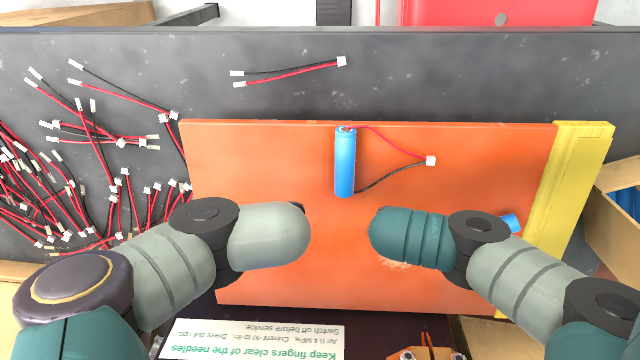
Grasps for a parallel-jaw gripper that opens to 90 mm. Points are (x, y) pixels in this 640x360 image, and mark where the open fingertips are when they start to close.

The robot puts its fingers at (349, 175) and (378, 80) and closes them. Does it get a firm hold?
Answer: No

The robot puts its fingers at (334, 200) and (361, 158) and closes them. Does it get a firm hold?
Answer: No

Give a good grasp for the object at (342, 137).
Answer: [[318, 158], [371, 160]]

